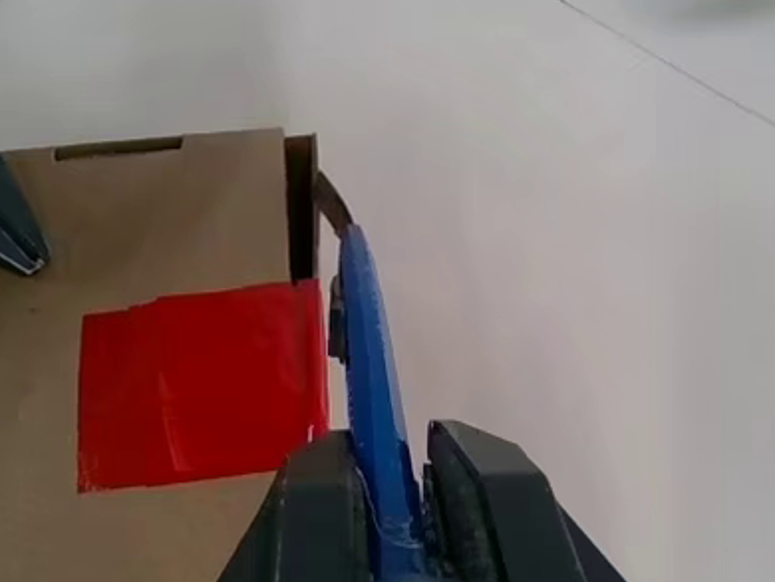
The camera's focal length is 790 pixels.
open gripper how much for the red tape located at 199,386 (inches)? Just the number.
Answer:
1.9
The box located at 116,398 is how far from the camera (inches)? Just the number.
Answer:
6.2
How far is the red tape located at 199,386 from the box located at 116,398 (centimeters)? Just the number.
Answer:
1.7
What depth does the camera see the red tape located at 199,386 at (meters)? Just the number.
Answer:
0.157
